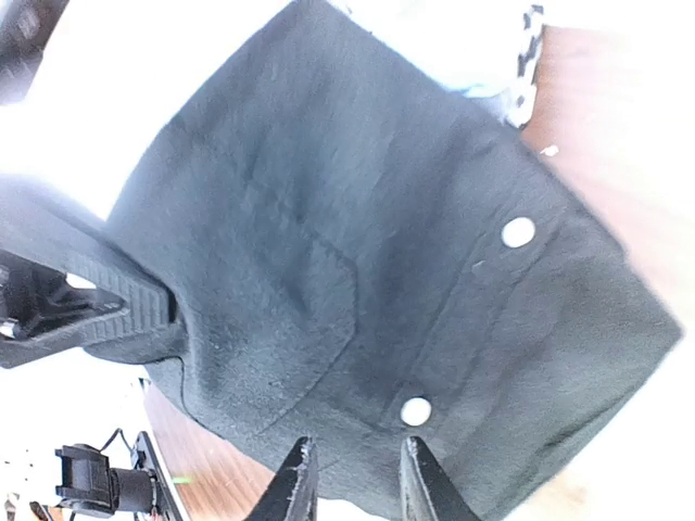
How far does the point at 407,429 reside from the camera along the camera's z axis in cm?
20.5

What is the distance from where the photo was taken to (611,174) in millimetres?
220

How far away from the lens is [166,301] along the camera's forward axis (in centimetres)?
10.9

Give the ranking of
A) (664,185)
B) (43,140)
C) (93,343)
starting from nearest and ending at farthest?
(93,343), (664,185), (43,140)

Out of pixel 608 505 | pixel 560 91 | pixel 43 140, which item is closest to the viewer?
pixel 608 505

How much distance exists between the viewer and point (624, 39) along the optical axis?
9.56 inches

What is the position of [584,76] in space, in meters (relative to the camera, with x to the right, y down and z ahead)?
(0.210, -0.165, 0.260)

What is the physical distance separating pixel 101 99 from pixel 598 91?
55.8 centimetres

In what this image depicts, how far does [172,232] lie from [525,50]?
0.32 meters

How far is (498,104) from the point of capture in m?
0.25

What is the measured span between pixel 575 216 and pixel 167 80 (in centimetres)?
49.9

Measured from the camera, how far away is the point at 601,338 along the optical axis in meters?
0.18

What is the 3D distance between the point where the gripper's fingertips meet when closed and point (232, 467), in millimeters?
312

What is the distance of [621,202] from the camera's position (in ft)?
0.69

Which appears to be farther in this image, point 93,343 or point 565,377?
point 565,377

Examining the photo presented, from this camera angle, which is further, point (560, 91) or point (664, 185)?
point (560, 91)

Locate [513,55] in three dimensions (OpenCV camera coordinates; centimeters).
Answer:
(13.2, -16.7, 25.2)

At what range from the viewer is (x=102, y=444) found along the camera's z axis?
52.0 centimetres

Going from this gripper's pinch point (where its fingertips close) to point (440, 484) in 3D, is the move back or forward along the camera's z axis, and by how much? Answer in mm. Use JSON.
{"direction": "back", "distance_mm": 25}

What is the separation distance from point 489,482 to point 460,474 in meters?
0.02

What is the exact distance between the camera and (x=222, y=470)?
335mm

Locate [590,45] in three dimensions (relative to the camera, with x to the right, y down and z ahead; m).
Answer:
(0.232, -0.209, 0.266)

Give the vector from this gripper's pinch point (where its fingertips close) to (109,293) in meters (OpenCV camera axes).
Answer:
(-0.089, -0.042, 0.020)

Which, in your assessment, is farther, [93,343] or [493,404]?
[493,404]

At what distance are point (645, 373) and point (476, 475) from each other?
11.8 centimetres

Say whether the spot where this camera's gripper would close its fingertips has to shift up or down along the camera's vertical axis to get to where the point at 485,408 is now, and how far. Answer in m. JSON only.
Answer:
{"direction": "down", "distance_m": 0.037}

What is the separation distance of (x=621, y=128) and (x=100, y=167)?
0.57 m
